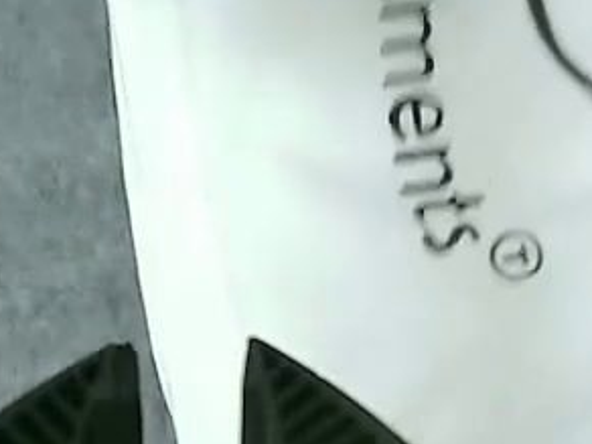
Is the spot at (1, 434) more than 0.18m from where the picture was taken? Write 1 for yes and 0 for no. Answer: 0
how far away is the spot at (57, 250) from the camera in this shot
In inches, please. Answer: Depth: 9.3in.
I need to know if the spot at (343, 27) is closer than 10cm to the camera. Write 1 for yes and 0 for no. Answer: 0
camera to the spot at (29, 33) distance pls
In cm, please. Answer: It's 22.8cm away.
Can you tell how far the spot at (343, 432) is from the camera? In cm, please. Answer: The depth is 10.9cm.
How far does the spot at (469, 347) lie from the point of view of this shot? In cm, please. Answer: 24.8cm, roughly.
